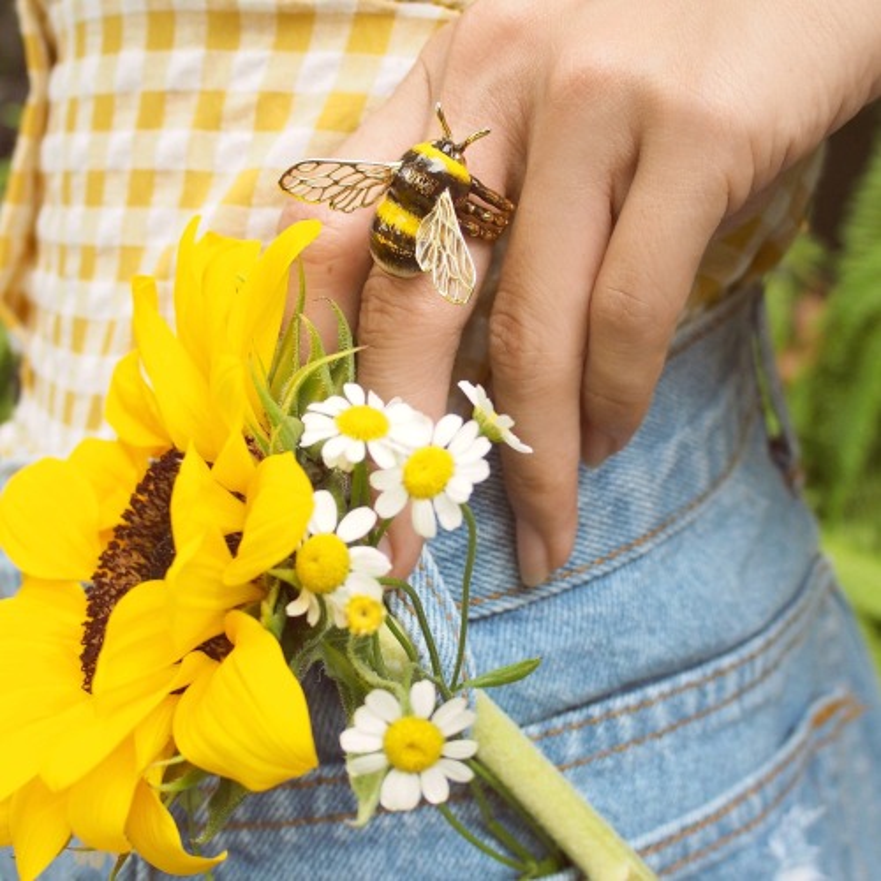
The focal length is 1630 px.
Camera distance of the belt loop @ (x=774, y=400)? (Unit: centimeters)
About 38.6 cm

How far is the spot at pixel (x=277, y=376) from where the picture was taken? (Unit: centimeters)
About 26.5 cm

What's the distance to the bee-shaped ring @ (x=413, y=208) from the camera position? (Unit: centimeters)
About 26.7 cm

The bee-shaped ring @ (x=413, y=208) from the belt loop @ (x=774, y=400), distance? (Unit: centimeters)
About 14.8 cm

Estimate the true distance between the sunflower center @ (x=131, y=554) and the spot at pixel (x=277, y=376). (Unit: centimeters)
About 4.2 cm

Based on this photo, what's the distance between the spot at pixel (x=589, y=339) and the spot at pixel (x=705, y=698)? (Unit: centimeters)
About 8.8 cm

